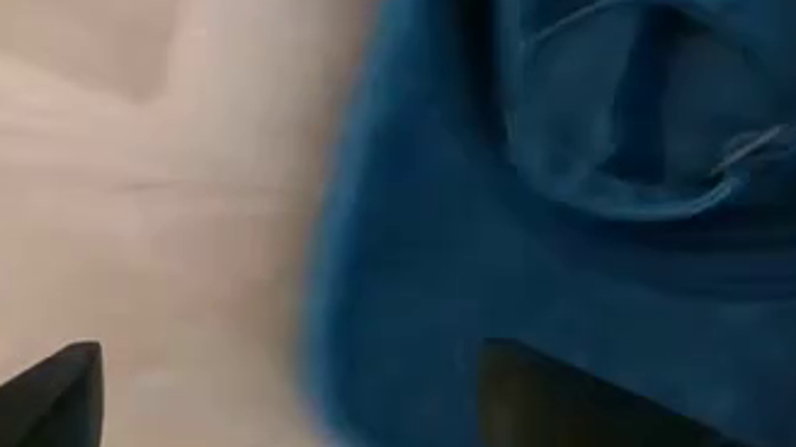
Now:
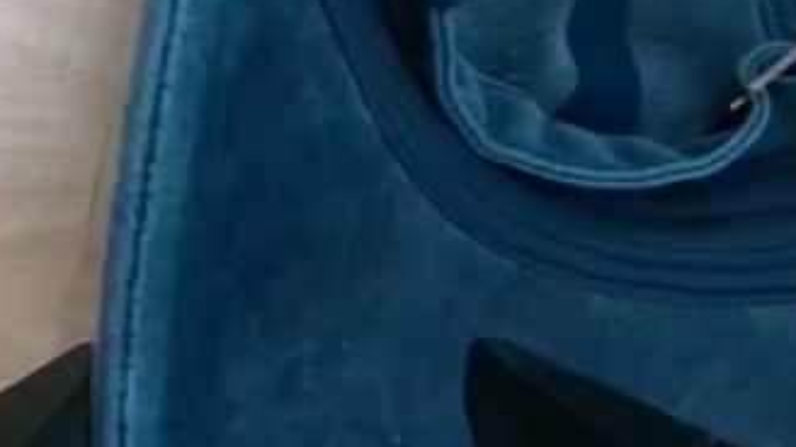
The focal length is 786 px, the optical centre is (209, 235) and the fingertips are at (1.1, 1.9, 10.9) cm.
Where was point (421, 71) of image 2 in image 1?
[497, 144]
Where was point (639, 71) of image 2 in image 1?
[665, 141]
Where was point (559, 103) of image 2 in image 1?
[602, 160]
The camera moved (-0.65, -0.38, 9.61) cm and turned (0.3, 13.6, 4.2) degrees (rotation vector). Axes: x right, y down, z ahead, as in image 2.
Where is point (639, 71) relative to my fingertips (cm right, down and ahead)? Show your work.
Match in image 1: (665, 141)
Lens distortion: small
Without the rotation = (665, 141) rotated by (-0.3, -13.6, -4.2) degrees = (435, 131)
Parallax in x = 435 - 639 = -204 px
Pixels from centre = 435 - 209 = 226 px
Depth = (focal length * move right - pixels from centre * move ahead) / parallax = (786 * (-0.65) - 226 * 9.61) / (-204) = (-510.9 - 2171.86) / (-204) = -2682.76 / (-204) = 13.2 cm
Right of the camera = (x - centre x) * depth / focal length = (639 - 209) * 13.2 / 786 = 7.2 cm
Down from the camera = (y - centre y) * depth / focal length = (71 - 235) * 13.2 / 786 = -2.8 cm
Offset = (right, down, depth) - fingertips = (7.2, -2.8, 13.2) - (1.1, 1.9, 10.9) = (6.1, -4.7, 2.3) cm
Is that point where the fingertips would close? no
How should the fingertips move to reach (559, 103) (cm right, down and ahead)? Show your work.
Match in image 1: (602, 160)
Lens distortion: small
Without the rotation = (602, 160) rotated by (-0.3, -13.6, -4.2) degrees = (384, 150)
Parallax in x = 384 - 559 = -175 px
Pixels from centre = 384 - 209 = 175 px
Depth = (focal length * move right - pixels from centre * move ahead) / parallax = (786 * (-0.65) - 175 * 9.61) / (-175) = (-510.9 - 1681.75) / (-175) = -2192.65 / (-175) = 12.5 cm
Right of the camera = (x - centre x) * depth / focal length = (559 - 209) * 12.5 / 786 = 5.6 cm
Down from the camera = (y - centre y) * depth / focal length = (103 - 235) * 12.5 / 786 = -2.1 cm
Offset = (right, down, depth) - fingertips = (5.6, -2.1, 12.5) - (1.1, 1.9, 10.9) = (4.5, -4.0, 1.6) cm
Is that point where the fingertips would close? no
